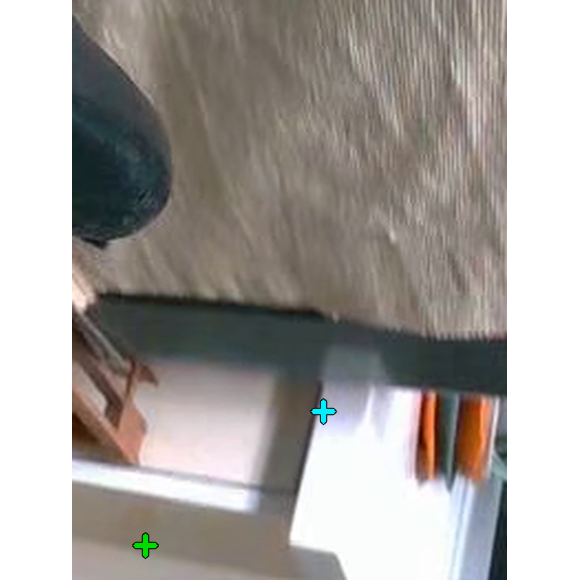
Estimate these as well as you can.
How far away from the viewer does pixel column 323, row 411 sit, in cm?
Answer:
64.0 centimeters
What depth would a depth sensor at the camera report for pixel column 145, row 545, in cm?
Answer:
78.6 centimeters
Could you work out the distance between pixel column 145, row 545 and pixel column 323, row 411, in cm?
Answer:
25.6 centimeters
